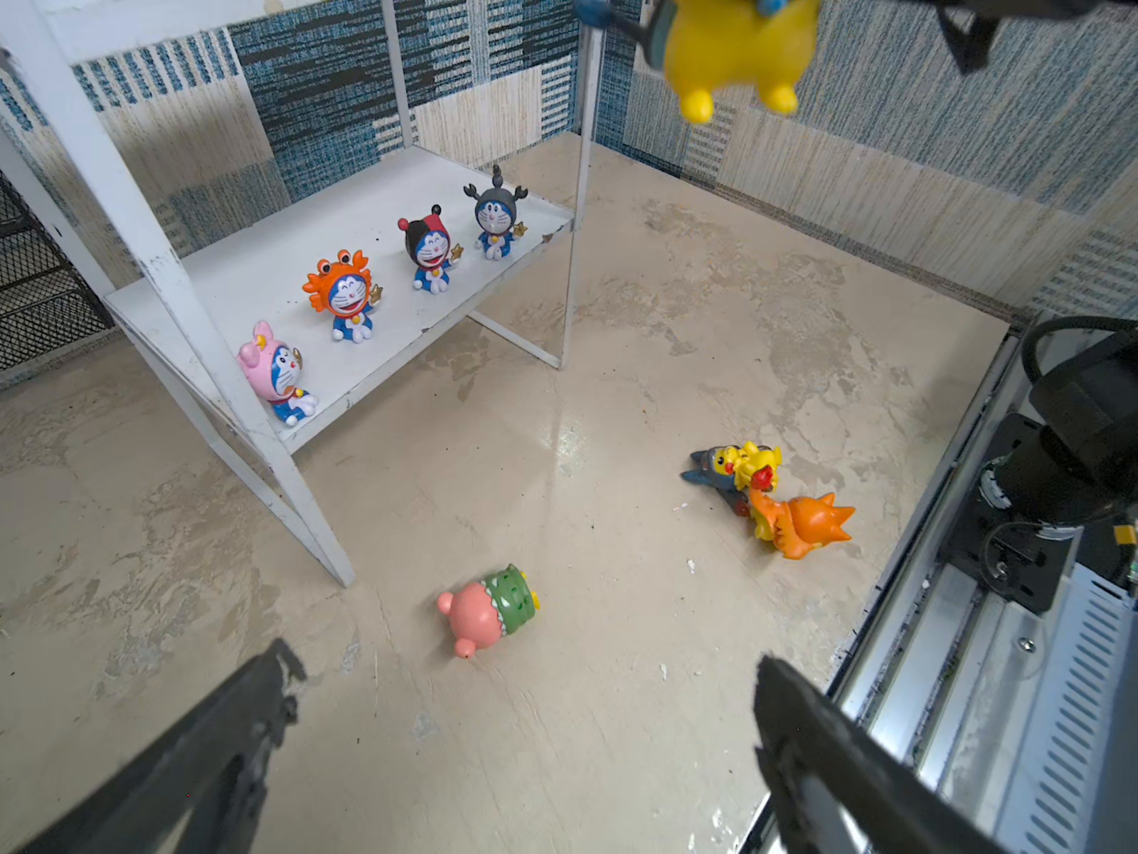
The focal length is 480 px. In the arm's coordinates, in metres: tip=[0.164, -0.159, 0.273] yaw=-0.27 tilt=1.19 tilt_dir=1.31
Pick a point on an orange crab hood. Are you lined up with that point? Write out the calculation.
Orange crab hood: pixel (343, 292)
Spot straight below the gripper: (525, 809)
Offset right in the picture ≈ -0.099 m
Offset up in the picture ≈ 0.206 m
Picture right, in the arm's axes = (cos(yaw), sin(yaw)) = (cos(-0.27), sin(-0.27)) = (0.964, -0.267)
Picture up, in the arm's axes = (-sin(yaw), cos(yaw)) = (0.267, 0.964)
Move = offset right × picture right + offset up × picture up = -0.099 × (0.964, -0.267) + 0.206 × (0.267, 0.964) = (-0.040, 0.225) m
New position = tip + move = (0.164, -0.159) + (-0.040, 0.225) = (0.124, 0.066) m
Distance to move = √((-0.040)² + 0.225²) = 0.229 m
Lined up (within 0.02 m)? 0.229 ≥ 0.02, so no
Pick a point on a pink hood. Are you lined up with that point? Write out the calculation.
Pink hood: pixel (275, 371)
Spot straight below the gripper: (525, 809)
Offset right in the picture ≈ -0.117 m
Offset up in the picture ≈ 0.147 m
Picture right, in the arm's axes = (cos(yaw), sin(yaw)) = (cos(-0.27), sin(-0.27)) = (0.964, -0.267)
Picture up, in the arm's axes = (-sin(yaw), cos(yaw)) = (0.267, 0.964)
Move = offset right × picture right + offset up × picture up = -0.117 × (0.964, -0.267) + 0.147 × (0.267, 0.964) = (-0.074, 0.173) m
New position = tip + move = (0.164, -0.159) + (-0.074, 0.173) = (0.090, 0.014) m
Distance to move = √((-0.074)² + 0.173²) = 0.188 m
Lined up (within 0.02 m)? 0.188 ≥ 0.02, so no
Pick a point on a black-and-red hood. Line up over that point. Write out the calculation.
Black-and-red hood: pixel (428, 248)
Spot straight below the gripper: (525, 809)
Offset right in the picture ≈ -0.055 m
Offset up in the picture ≈ 0.249 m
Picture right, in the arm's axes = (cos(yaw), sin(yaw)) = (cos(-0.27), sin(-0.27)) = (0.964, -0.267)
Picture up, in the arm's axes = (-sin(yaw), cos(yaw)) = (0.267, 0.964)
Move = offset right × picture right + offset up × picture up = -0.055 × (0.964, -0.267) + 0.249 × (0.267, 0.964) = (0.013, 0.255) m
New position = tip + move = (0.164, -0.159) + (0.013, 0.255) = (0.177, 0.096) m
Distance to move = √(0.013² + 0.255²) = 0.255 m
Lined up to begin with (within 0.02 m)? 0.255 ≥ 0.02, so no
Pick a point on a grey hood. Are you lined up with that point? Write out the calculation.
Grey hood: pixel (497, 218)
Spot straight below the gripper: (525, 809)
Offset right in the picture ≈ -0.012 m
Offset up in the picture ≈ 0.288 m
Picture right, in the arm's axes = (cos(yaw), sin(yaw)) = (cos(-0.27), sin(-0.27)) = (0.964, -0.267)
Picture up, in the arm's axes = (-sin(yaw), cos(yaw)) = (0.267, 0.964)
Move = offset right × picture right + offset up × picture up = -0.012 × (0.964, -0.267) + 0.288 × (0.267, 0.964) = (0.065, 0.281) m
New position = tip + move = (0.164, -0.159) + (0.065, 0.281) = (0.229, 0.122) m
Distance to move = √(0.065² + 0.281²) = 0.288 m
Lined up (within 0.02 m)? 0.288 ≥ 0.02, so no
